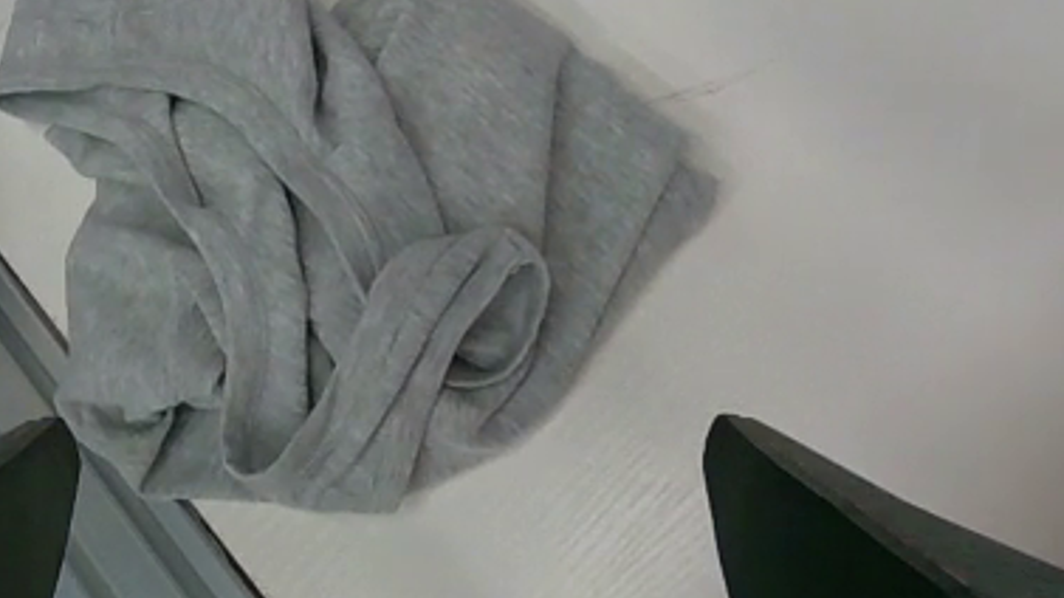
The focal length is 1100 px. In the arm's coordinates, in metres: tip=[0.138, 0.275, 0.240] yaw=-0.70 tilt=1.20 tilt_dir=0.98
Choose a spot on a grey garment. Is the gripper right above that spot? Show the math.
Grey garment: pixel (371, 224)
Where the gripper would land: (581, 572)
Gap right in the image ≈ -0.056 m
Gap up in the image ≈ 0.107 m
Image right, in the arm's axes = (cos(yaw), sin(yaw)) = (cos(-0.70), sin(-0.70)) = (0.765, -0.644)
Image up, in the arm's axes = (-sin(yaw), cos(yaw)) = (0.644, 0.765)
Move = gap right · image right + gap up · image up = -0.056 · (0.765, -0.644) + 0.107 · (0.644, 0.765) = (0.026, 0.118) m
Goal = tip + move = (0.138, 0.275) + (0.026, 0.118) = (0.164, 0.393) m
Length of the move = √(0.026² + 0.118²) = 0.121 m
Lined up (within 0.02 m)? 0.121 ≥ 0.02, so no
